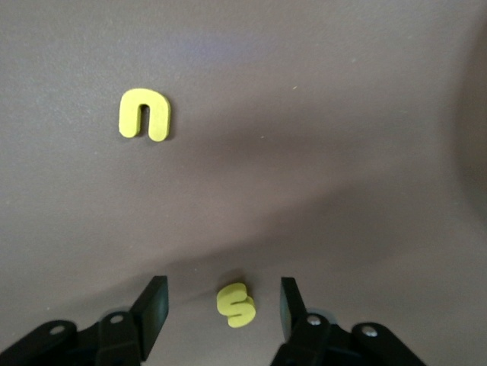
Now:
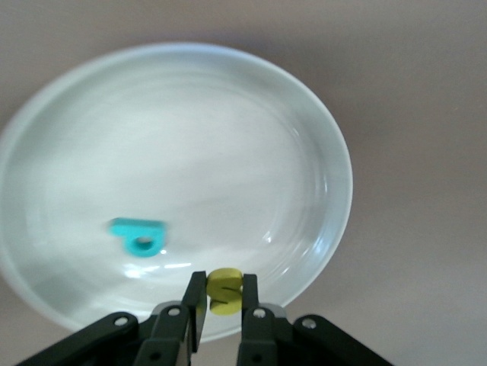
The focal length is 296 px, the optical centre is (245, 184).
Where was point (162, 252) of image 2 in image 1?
out of view
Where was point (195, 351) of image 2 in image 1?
on the gripper
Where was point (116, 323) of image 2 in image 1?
on the gripper
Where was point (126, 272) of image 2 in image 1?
out of view
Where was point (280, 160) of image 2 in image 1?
out of view
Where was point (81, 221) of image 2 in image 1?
out of view
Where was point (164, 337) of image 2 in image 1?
on the gripper
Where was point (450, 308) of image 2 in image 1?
out of view
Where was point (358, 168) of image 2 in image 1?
out of view
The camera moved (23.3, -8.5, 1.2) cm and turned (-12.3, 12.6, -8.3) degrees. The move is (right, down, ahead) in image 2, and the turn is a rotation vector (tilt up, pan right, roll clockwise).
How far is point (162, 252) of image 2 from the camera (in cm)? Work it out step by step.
In image 1: out of view, so can't triangulate
Depth ≈ 19.5 cm
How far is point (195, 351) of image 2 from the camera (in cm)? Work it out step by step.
In image 1: it moves with the camera, so can't triangulate
Depth ≈ 12.9 cm
